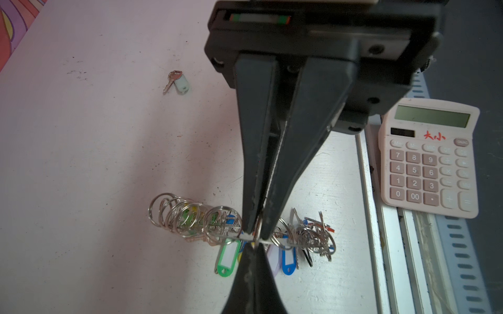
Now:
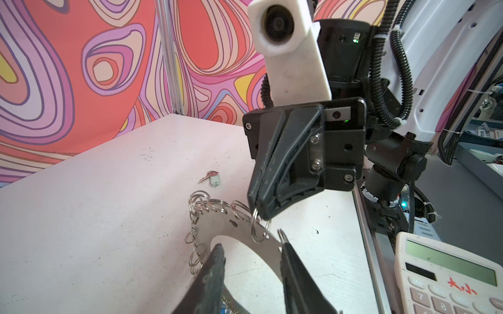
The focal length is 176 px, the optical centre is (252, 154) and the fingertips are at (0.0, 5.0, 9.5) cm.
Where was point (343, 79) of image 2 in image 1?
out of view
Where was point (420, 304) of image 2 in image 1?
[395, 160]
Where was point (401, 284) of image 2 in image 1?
[383, 147]
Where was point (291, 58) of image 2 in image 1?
out of view
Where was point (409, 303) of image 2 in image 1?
[386, 162]
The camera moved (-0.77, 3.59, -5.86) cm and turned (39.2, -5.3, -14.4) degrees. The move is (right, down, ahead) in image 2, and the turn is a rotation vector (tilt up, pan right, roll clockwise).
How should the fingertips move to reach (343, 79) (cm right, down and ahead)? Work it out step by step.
Match in image 1: out of view, so can't triangulate
Estimated depth: about 19.8 cm
Right of the camera: about 10.3 cm
Down from the camera: about -7.9 cm
From the fingertips = (right, down, depth) - fingertips = (10.3, -7.9, 19.8) - (0.0, 5.0, 9.5) = (10.3, -12.9, 10.3) cm
Between the fingers? no
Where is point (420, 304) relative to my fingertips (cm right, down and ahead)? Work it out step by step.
Match in image 1: (395, 160)
Lens distortion: small, but non-square pixels can throw off triangulation
Estimated depth: about 21.3 cm
Right of the camera: about 20.3 cm
Down from the camera: about 17.1 cm
From the fingertips = (right, down, depth) - fingertips = (20.3, 17.1, 21.3) - (0.0, 5.0, 9.5) = (20.3, 12.1, 11.8) cm
Between the fingers? no
